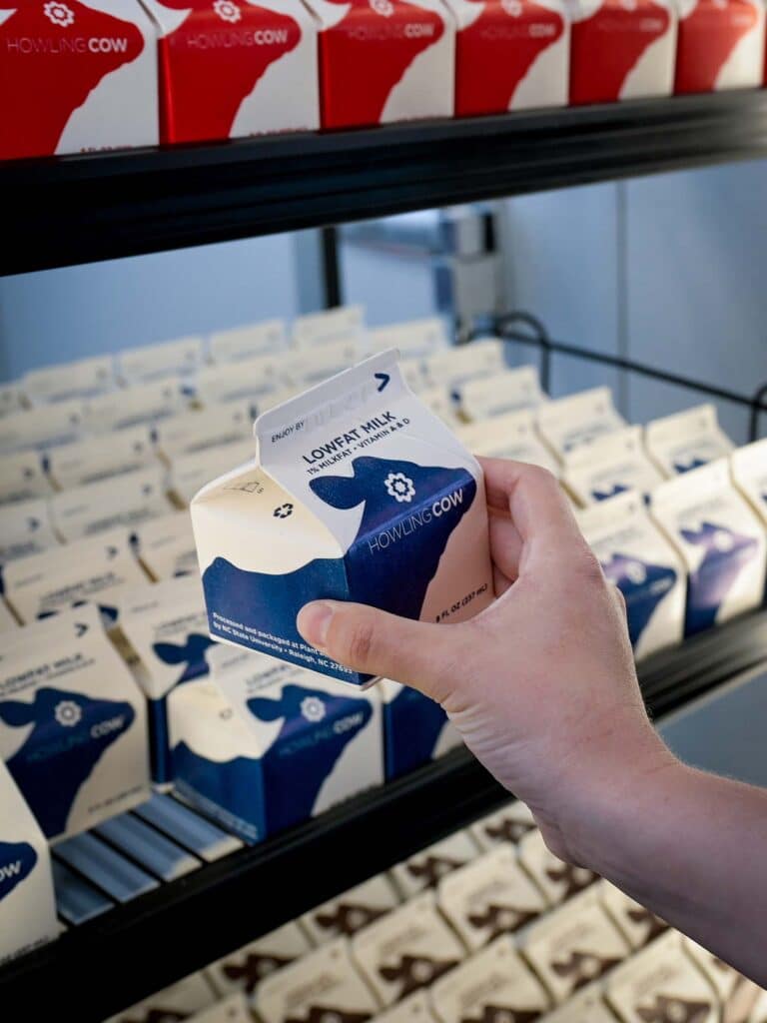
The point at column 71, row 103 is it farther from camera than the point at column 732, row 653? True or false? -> false
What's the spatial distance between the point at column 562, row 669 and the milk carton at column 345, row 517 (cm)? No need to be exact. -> 8
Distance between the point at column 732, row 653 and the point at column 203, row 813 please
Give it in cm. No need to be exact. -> 26
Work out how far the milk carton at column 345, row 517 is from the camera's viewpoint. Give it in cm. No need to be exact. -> 54
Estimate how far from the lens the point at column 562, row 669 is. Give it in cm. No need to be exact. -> 52
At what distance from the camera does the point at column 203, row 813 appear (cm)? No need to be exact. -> 67
